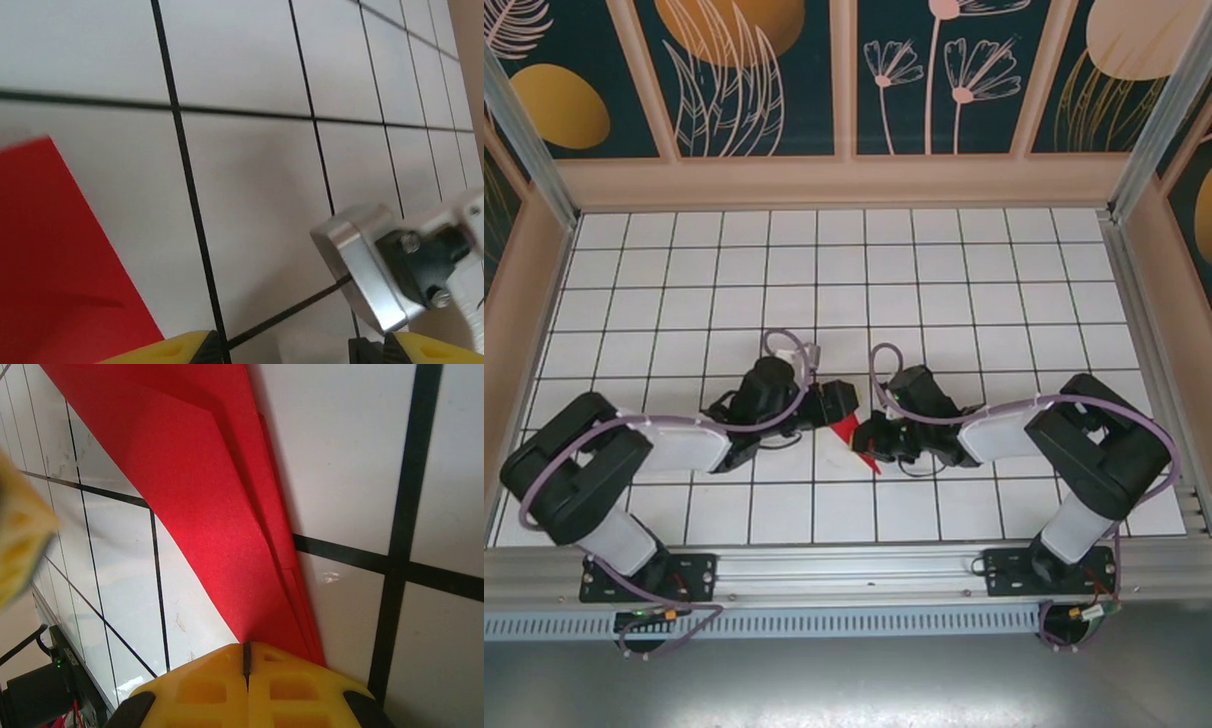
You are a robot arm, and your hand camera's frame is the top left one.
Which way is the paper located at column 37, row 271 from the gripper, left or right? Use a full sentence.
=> Measured against the claw, the paper located at column 37, row 271 lies left.
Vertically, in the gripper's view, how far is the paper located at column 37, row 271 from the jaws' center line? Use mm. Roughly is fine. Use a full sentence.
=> In the gripper frame, the vertical correction needed to align with the paper located at column 37, row 271 is 4 millimetres up.
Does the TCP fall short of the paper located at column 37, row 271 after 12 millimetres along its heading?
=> Yes
